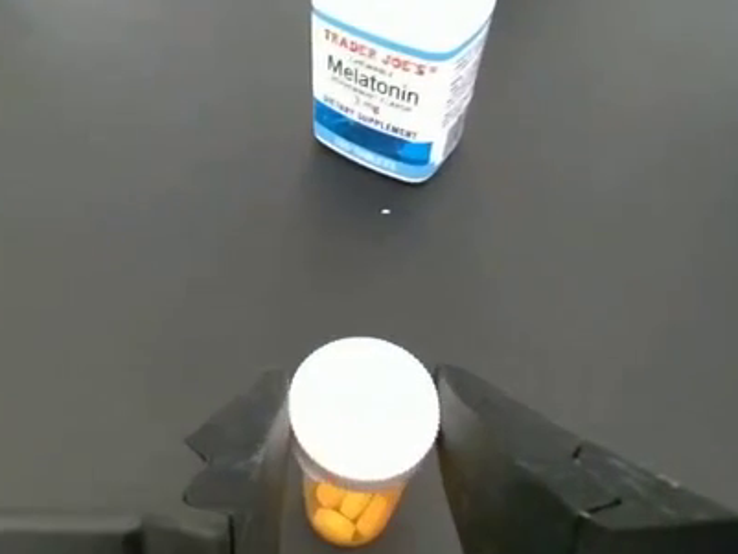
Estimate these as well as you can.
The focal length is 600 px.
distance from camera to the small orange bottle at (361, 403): 104 millimeters
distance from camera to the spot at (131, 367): 169 millimeters
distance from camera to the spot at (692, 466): 166 millimeters
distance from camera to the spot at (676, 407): 175 millimeters
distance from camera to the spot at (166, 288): 185 millimeters
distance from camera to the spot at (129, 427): 159 millimeters
